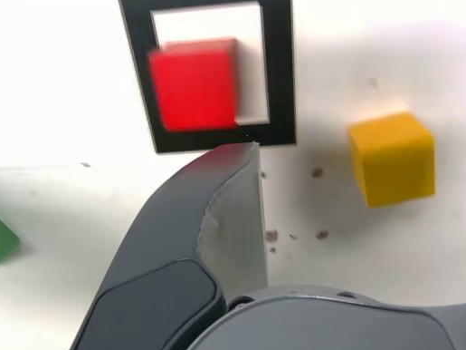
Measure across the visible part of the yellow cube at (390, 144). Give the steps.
Real size ≈ 5.8 cm
Endpoints: (384, 113), (403, 200)
Apparent size = √((403 − 384)² + (200 − 113)²) = 89 px
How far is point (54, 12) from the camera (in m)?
0.20
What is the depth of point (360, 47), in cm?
20.6
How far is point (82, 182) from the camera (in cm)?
26.0
